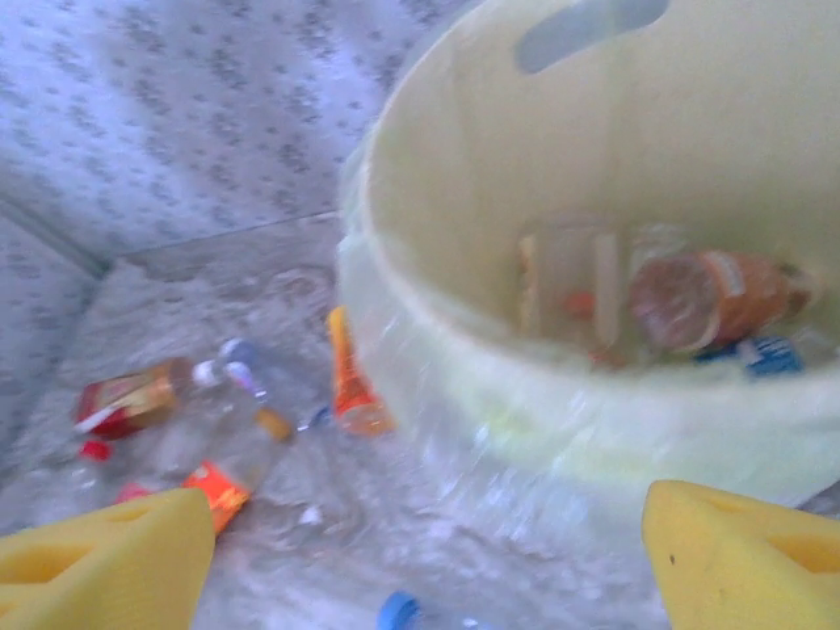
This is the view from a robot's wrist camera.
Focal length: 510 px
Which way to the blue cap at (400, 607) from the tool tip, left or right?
left
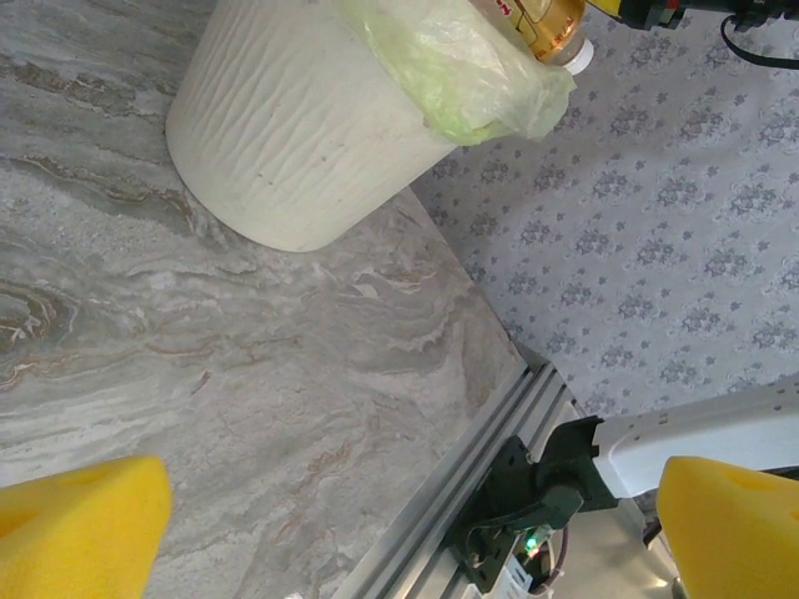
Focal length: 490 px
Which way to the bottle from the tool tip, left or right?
right
